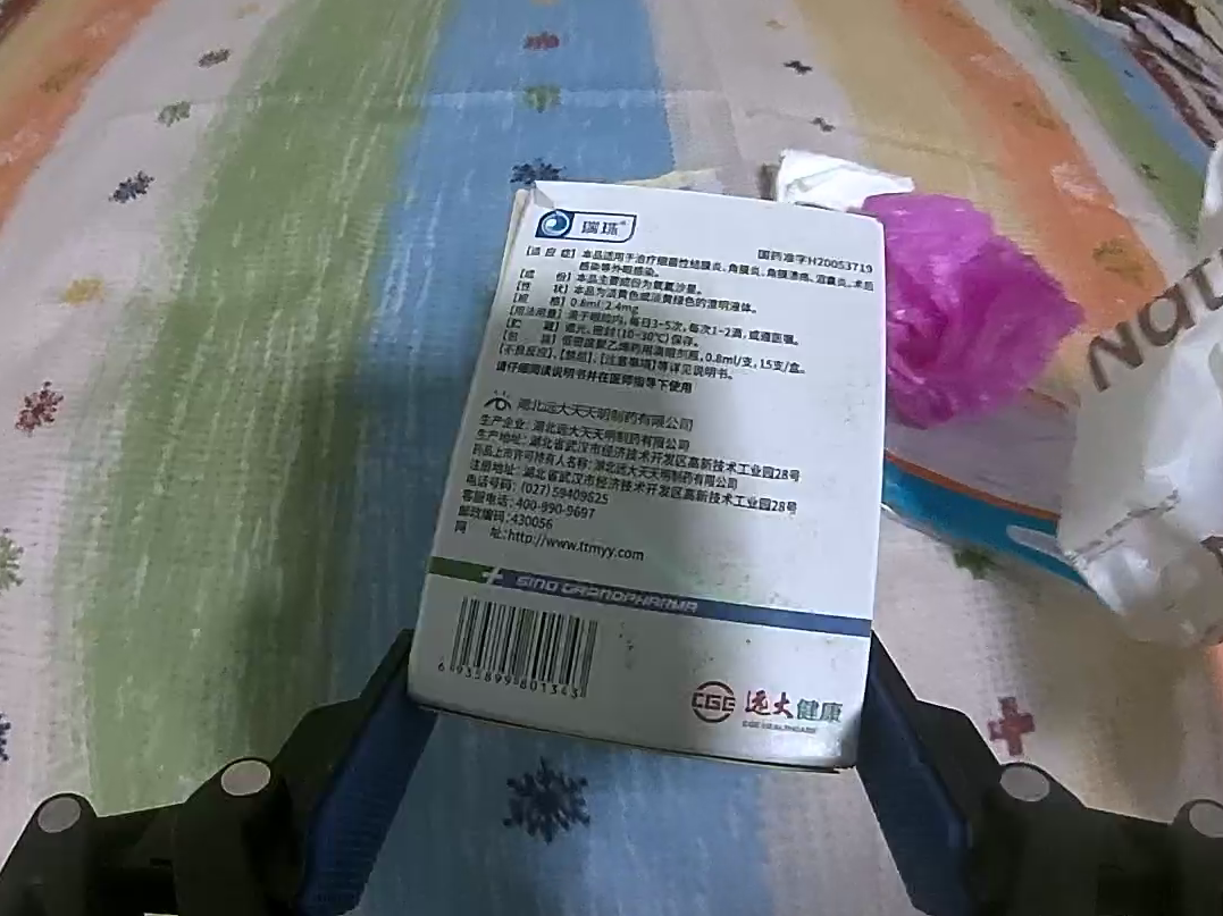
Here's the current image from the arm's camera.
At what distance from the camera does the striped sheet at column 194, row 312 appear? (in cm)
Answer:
Roughly 21.6 cm.
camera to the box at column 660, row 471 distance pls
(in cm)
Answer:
Roughly 10.8 cm.
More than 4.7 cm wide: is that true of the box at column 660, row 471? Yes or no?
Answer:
Yes.
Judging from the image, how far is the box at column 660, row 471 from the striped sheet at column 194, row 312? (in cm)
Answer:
Roughly 20.7 cm.
